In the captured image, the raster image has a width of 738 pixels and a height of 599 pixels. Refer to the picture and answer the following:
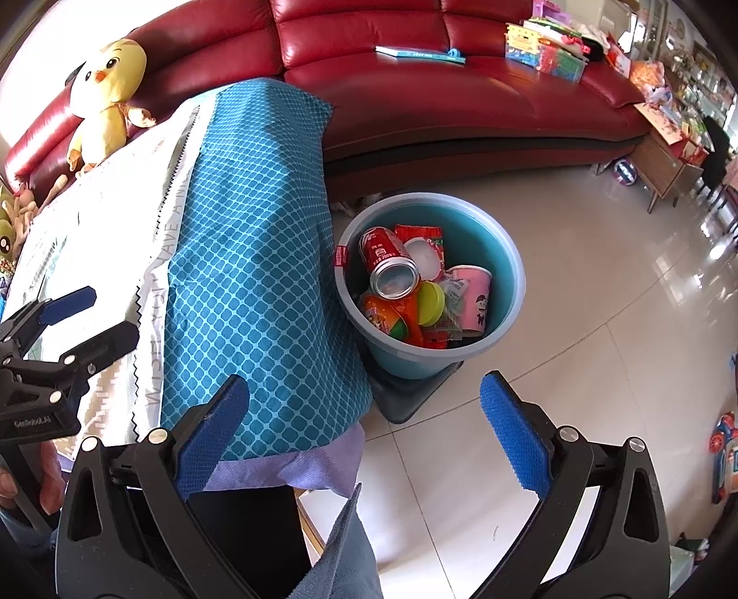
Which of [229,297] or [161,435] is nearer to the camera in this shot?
[161,435]

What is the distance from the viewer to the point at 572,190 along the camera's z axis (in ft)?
3.216

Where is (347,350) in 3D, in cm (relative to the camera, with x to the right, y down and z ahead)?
(-2.1, 6.4, 33.0)

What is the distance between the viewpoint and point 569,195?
96.5 centimetres

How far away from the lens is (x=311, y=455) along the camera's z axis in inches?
7.48

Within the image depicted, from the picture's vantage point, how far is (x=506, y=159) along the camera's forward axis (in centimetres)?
79.2

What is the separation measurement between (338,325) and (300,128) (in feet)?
1.194

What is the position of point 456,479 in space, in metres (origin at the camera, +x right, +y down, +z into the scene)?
(0.221, 0.441, 0.553)

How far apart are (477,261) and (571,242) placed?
780 mm

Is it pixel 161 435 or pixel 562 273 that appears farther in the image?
pixel 562 273

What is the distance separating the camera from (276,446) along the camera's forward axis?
0.598ft

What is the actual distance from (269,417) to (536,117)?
1.008m

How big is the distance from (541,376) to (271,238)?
0.751 meters

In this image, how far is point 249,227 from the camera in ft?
0.894

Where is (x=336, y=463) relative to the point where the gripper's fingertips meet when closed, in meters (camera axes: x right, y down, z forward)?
(-0.024, 0.099, 0.071)

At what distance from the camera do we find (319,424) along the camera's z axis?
0.203m

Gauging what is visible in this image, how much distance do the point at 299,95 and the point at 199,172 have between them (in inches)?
12.24

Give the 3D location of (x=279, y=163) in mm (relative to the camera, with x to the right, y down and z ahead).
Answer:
(-106, -166, 315)

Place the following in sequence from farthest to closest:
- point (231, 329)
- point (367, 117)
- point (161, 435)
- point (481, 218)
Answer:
point (367, 117), point (481, 218), point (231, 329), point (161, 435)

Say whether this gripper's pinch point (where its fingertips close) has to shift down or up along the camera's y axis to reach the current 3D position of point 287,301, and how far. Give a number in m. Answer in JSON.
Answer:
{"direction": "up", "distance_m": 0.033}

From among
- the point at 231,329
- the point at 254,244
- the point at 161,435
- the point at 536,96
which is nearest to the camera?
the point at 161,435

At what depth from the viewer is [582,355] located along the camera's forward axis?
66.7 cm

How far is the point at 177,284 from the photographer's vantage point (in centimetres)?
25.1

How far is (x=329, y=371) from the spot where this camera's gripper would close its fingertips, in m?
0.141

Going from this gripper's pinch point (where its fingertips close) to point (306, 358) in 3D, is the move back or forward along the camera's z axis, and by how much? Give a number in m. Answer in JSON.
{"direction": "forward", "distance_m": 0.094}

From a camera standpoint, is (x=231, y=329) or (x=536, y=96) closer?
(x=231, y=329)

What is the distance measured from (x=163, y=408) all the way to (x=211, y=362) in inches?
2.59
